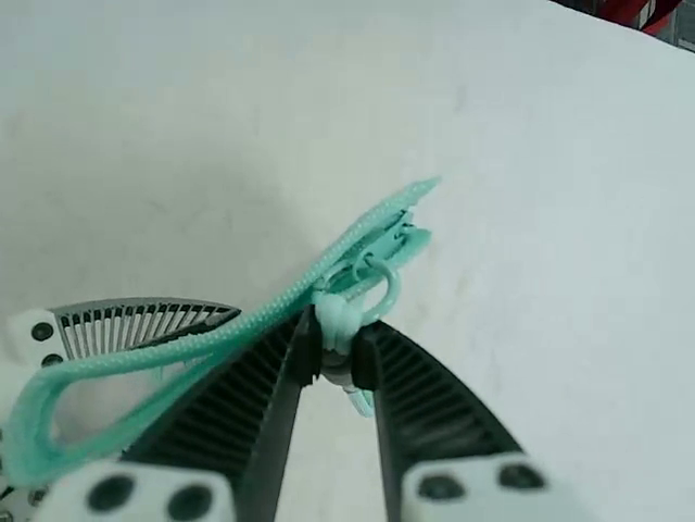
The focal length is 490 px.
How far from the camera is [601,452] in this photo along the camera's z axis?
344 mm

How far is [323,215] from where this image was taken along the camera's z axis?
33.8 centimetres

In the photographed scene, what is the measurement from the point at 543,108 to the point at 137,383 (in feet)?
1.141

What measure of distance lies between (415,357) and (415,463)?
0.034m

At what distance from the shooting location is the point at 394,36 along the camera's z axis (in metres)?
0.378

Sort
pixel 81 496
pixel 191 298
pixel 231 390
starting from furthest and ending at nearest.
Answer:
pixel 191 298 > pixel 231 390 > pixel 81 496

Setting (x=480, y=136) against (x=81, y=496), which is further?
(x=480, y=136)

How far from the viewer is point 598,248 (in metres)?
0.365

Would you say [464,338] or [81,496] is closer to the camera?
[81,496]

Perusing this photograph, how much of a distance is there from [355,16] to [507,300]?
242mm

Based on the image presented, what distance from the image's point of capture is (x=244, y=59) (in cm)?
35.6

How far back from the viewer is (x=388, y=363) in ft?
0.375

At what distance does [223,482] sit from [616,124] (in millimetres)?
412

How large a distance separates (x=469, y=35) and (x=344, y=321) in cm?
33.1

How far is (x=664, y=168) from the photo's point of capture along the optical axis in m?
0.388

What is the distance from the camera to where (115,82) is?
338mm

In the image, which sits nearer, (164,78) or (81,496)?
(81,496)

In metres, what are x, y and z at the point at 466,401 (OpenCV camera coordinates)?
(0.022, 0.028, 0.099)

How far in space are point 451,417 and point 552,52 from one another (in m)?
0.386

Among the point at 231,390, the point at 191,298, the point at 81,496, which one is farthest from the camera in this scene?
the point at 191,298

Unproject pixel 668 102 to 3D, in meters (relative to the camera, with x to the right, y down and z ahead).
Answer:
(0.255, -0.130, 0.402)

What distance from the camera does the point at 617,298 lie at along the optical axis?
362 mm

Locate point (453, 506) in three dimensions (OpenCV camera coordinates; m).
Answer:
(0.014, 0.036, 0.073)
